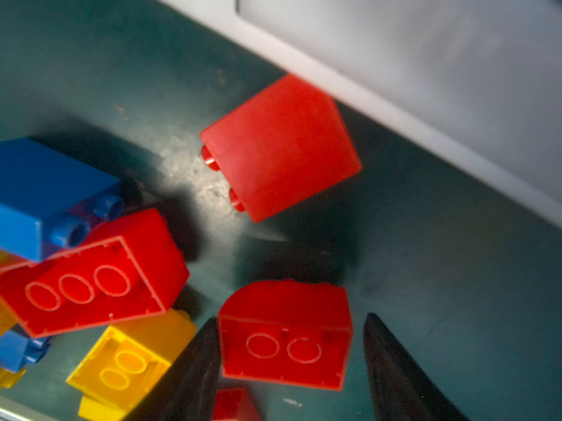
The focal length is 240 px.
<question>gripper aperture needed for the longer red lego located at [280, 148]?
(1) 0.038 metres (2) 0.075 metres</question>
<answer>1</answer>
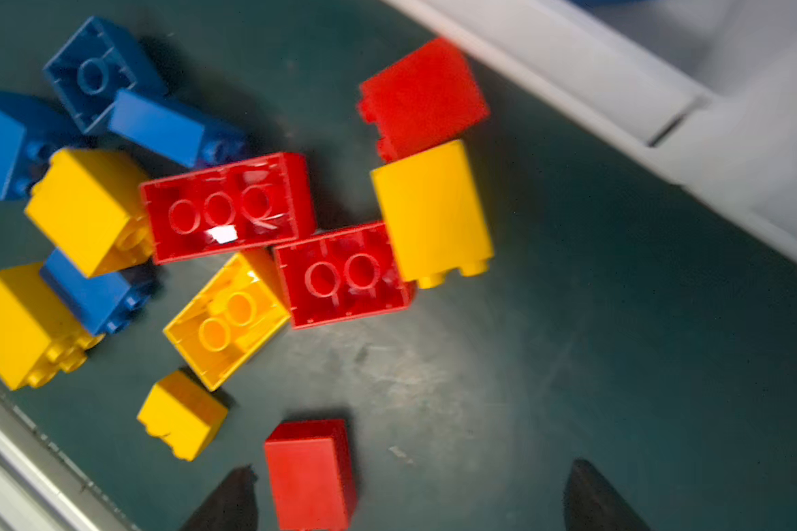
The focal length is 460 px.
<question>gripper aperture needed for the yellow lego located at [426, 190]?
(1) 0.015 metres (2) 0.033 metres (3) 0.070 metres (4) 0.149 metres</question>
<answer>2</answer>
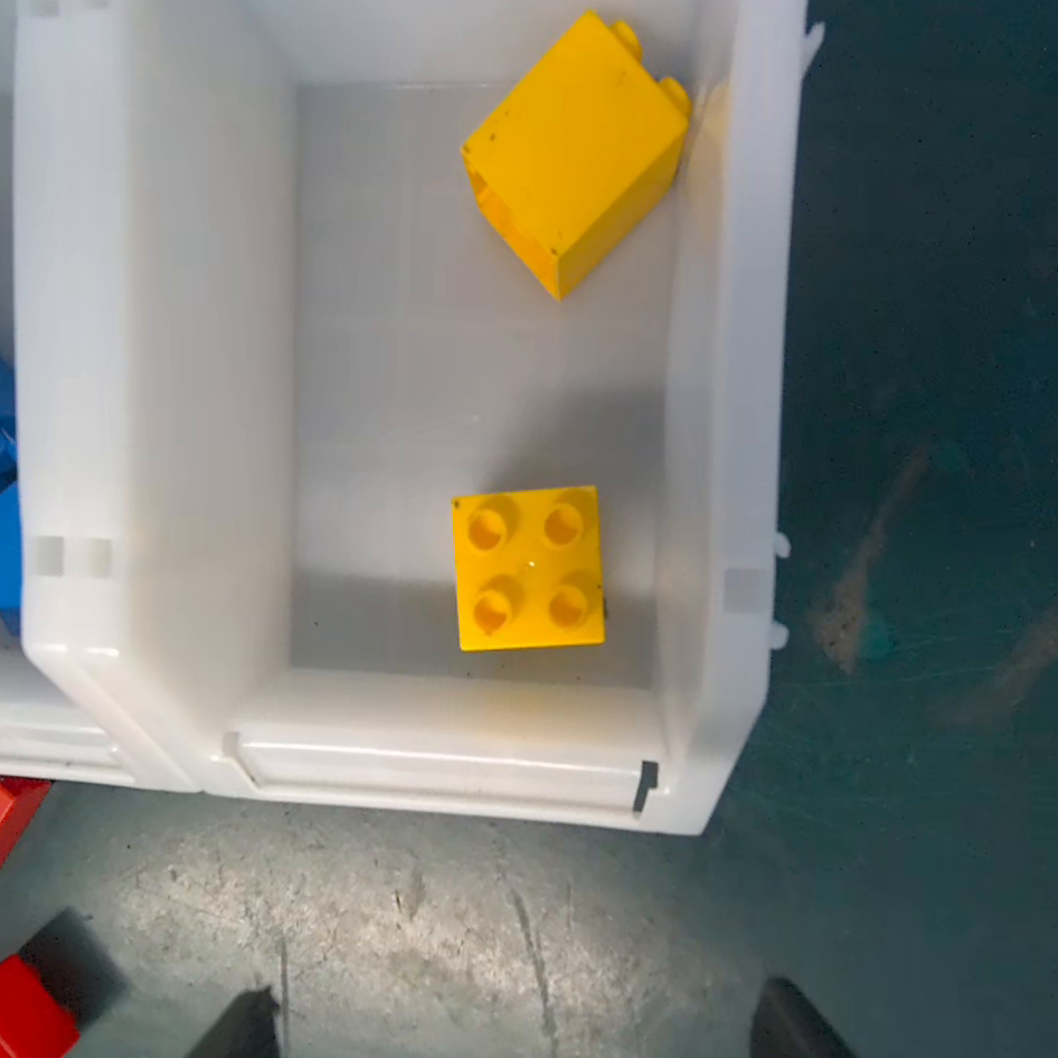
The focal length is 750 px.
<question>gripper aperture needed for the yellow brick located at [527, 536]?
(1) 0.031 metres (2) 0.015 metres</question>
<answer>1</answer>
